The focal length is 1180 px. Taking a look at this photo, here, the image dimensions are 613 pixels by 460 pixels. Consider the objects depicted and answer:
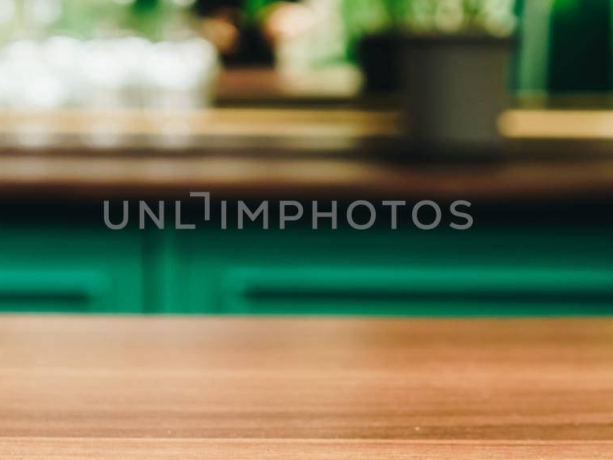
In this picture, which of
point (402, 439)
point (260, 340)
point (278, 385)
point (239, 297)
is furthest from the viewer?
point (239, 297)

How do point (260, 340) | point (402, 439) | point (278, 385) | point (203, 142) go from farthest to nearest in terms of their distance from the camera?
point (203, 142) > point (260, 340) > point (278, 385) > point (402, 439)

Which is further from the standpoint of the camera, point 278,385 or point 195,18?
point 195,18

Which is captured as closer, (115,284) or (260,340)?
(260,340)

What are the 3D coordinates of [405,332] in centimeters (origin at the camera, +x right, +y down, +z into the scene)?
(5, 5, 56)

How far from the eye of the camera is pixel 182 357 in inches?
19.5

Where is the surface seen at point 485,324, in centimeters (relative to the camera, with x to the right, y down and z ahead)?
(9, 5, 58)

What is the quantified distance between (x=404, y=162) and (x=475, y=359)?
1.07m

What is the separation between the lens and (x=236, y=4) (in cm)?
187

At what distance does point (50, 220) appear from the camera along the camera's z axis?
1.40 m

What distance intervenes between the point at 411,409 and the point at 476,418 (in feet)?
0.08

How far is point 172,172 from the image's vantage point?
1.42 m

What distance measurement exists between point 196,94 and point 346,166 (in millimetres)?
387

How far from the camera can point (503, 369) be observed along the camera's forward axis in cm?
48

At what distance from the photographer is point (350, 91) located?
1.86 m

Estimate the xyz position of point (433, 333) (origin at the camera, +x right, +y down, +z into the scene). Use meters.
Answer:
(0.06, 0.05, 0.56)

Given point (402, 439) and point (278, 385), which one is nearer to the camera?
point (402, 439)

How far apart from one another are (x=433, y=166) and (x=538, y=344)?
38.8 inches

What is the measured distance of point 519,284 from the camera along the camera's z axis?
4.67ft

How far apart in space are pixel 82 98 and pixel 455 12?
574 millimetres

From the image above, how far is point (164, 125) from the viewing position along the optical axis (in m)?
1.77

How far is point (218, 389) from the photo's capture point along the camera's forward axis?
438 mm

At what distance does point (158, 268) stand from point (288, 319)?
84 cm
